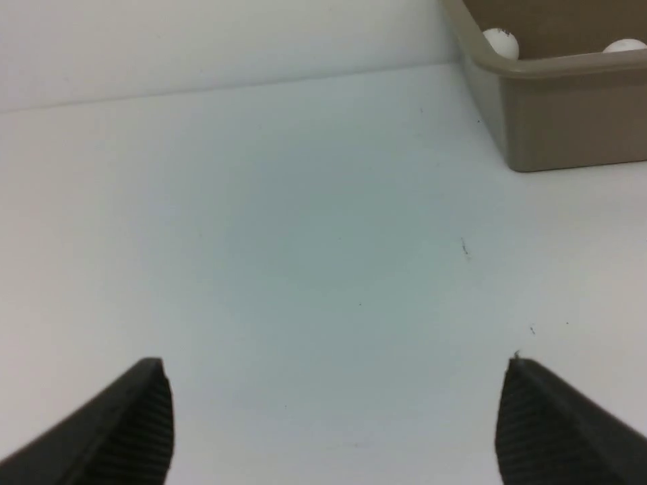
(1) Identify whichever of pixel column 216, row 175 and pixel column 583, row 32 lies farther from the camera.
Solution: Pixel column 583, row 32.
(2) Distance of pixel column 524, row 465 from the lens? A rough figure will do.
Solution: Roughly 11 cm.
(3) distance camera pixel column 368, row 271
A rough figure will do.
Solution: Roughly 36 cm.
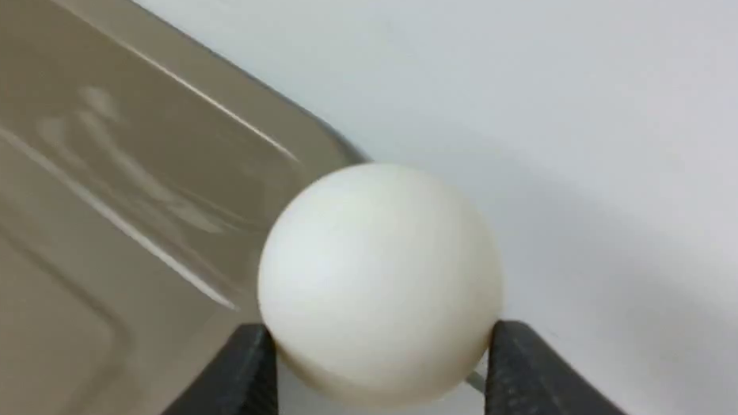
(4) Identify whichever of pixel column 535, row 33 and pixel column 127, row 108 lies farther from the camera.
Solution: Pixel column 127, row 108.
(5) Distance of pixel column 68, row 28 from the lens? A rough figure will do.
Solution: Roughly 23 cm.
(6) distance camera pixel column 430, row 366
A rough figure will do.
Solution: Roughly 12 cm.
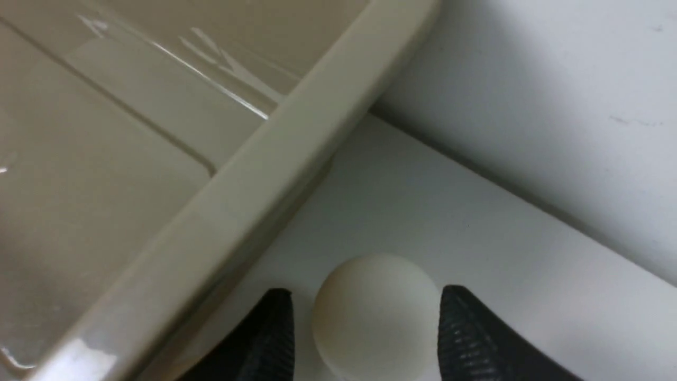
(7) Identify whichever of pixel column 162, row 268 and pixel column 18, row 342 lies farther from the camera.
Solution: Pixel column 18, row 342.
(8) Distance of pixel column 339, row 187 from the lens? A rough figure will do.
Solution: Roughly 18 cm.
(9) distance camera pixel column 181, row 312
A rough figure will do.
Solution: Roughly 8 cm.
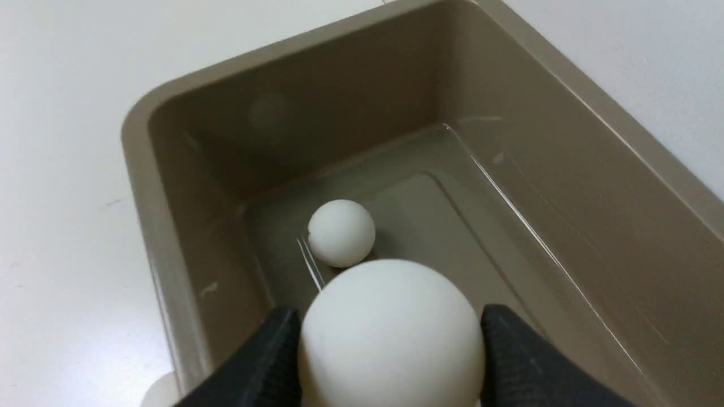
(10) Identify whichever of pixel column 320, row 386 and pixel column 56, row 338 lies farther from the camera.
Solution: Pixel column 56, row 338.
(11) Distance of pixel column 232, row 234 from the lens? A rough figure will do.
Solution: Roughly 31 cm.
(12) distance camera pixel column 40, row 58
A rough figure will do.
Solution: Roughly 44 cm.
